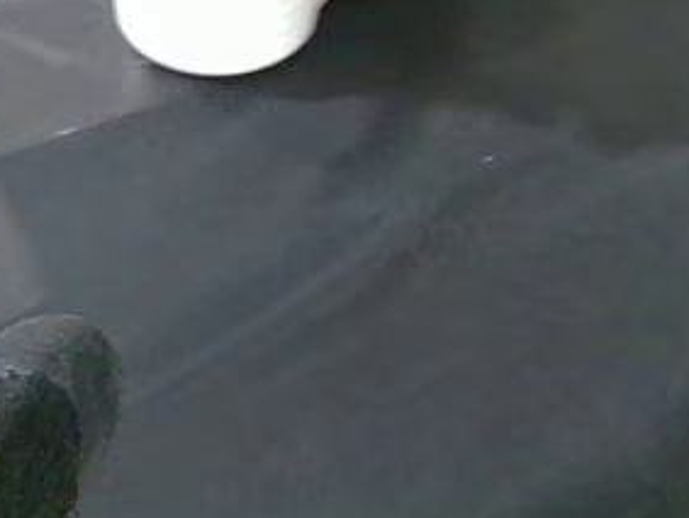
> How much distance lies between the spot at (631,285) and the spot at (105,142), point to point (centimeters)?
roughly 14.7 centimeters
> distance from camera to the spot at (631,285) (centimeters)?
roughly 26.1 centimeters
> Estimate how far from the lens the spot at (682,156) is. I need it in centimeters.
roughly 28.8 centimeters
